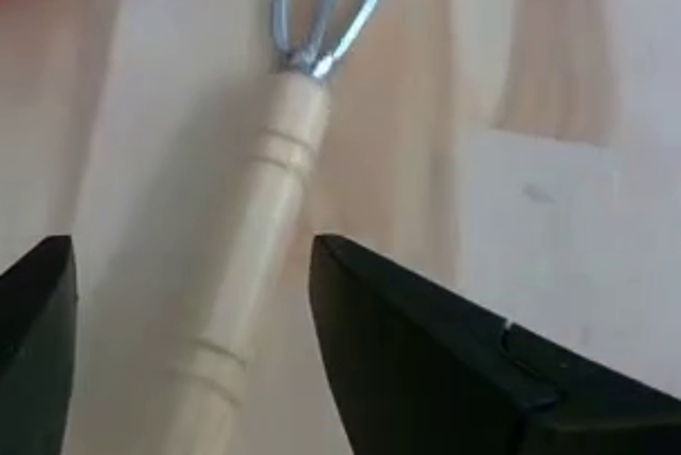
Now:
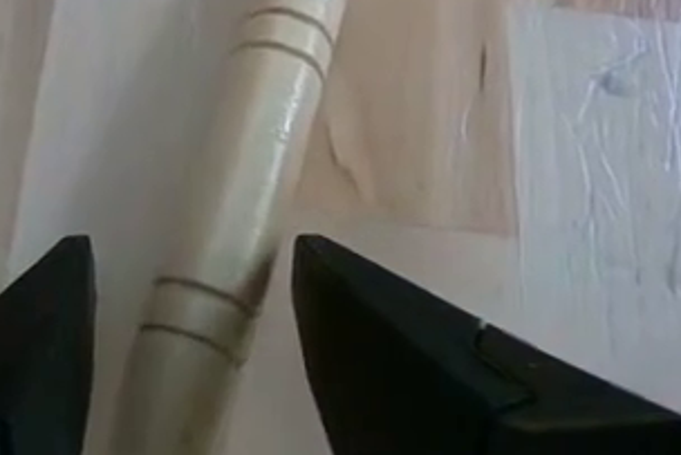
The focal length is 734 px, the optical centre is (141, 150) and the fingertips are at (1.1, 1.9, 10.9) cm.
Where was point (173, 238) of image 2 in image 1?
[186, 303]
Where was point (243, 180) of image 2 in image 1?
[241, 261]
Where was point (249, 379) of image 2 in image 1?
[244, 415]
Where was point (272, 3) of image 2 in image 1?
[268, 125]
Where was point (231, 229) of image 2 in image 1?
[232, 298]
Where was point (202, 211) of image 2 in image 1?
[210, 282]
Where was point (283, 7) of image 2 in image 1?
[277, 130]
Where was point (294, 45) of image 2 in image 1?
[284, 161]
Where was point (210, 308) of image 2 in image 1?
[214, 359]
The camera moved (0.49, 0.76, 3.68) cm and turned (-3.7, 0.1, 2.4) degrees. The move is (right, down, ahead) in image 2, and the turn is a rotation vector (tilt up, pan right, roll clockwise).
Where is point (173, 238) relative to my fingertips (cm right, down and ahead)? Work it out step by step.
Same point in image 1: (186, 303)
Lens distortion: small
Without the rotation = (186, 303) rotated by (3.7, -0.1, -2.4) degrees = (190, 252)
Disparity in x = 190 - 173 = 17 px
Pixels from centre = 190 - 141 = 49 px
Depth = (focal length · move right - pixels from centre · move ahead) / disparity = (734 · 0.49 - 49 · 3.68) / 17 = (359.66 - 180.32) / 17 = 179.34 / 17 = 10.5 cm
Right of the camera = (x - centre x) · depth / focal length = (173 - 141) · 10.5 / 734 = 0.5 cm
Down from the camera = (y - centre y) · depth / focal length = (238 - 150) · 10.5 / 734 = 1.3 cm
Offset = (right, down, depth) - fingertips = (0.5, 1.3, 10.5) - (1.1, 1.9, 10.9) = (-0.6, -0.6, -0.4) cm
If I closed now, would that point be between the fingertips? yes
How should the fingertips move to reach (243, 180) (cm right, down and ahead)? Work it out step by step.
Same point in image 1: (241, 261)
Lens distortion: small
Without the rotation = (241, 261) rotated by (3.7, -0.1, -2.4) degrees = (242, 209)
Disparity in y = 209 - 180 = 29 px
Pixels from centre = 209 - 150 = 59 px
Depth = (focal length · move down - pixels from centre · move ahead) / disparity = (734 · 0.76 - 59 · 3.68) / 29 = (557.84 - 217.12) / 29 = 340.72 / 29 = 11.7 cm
Right of the camera = (x - centre x) · depth / focal length = (243 - 141) · 11.7 / 734 = 1.6 cm
Down from the camera = (y - centre y) · depth / focal length = (180 - 150) · 11.7 / 734 = 0.5 cm
Offset = (right, down, depth) - fingertips = (1.6, 0.5, 11.7) - (1.1, 1.9, 10.9) = (0.5, -1.4, 0.8) cm
If I closed now, would that point be between the fingertips? maybe
